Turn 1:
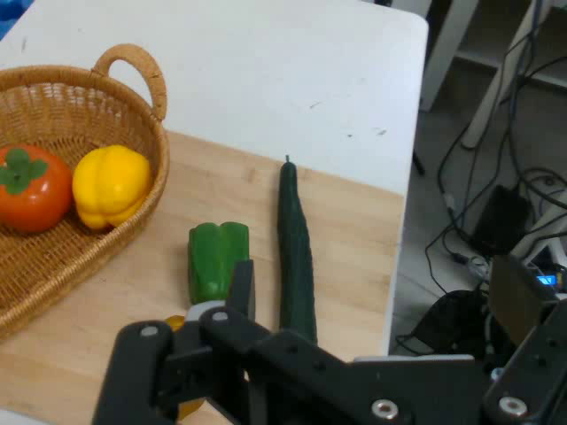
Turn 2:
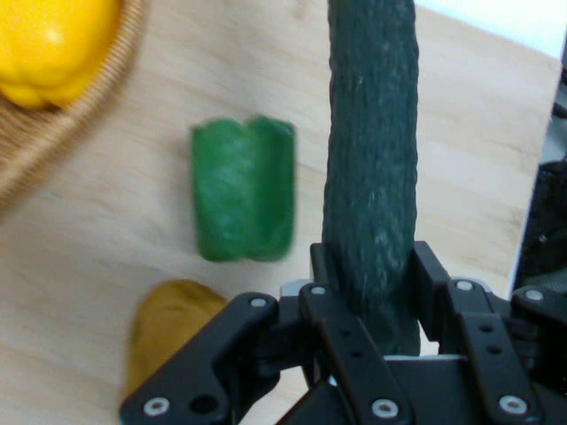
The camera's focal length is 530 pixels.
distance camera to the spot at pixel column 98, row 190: 13.1 inches
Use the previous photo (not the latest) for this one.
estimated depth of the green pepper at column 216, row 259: 20.1 inches
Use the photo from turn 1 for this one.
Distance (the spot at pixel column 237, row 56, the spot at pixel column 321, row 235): 12.9 inches
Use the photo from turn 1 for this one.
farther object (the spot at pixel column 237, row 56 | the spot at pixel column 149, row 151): The spot at pixel column 237, row 56
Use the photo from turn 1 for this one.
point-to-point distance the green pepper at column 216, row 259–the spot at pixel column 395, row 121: 14.6 inches
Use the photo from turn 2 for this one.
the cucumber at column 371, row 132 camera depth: 7.1 inches
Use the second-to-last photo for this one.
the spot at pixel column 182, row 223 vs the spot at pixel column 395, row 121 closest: The spot at pixel column 182, row 223
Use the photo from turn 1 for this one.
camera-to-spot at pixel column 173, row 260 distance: 22.4 inches
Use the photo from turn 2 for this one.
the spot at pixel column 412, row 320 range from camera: 7.0 inches
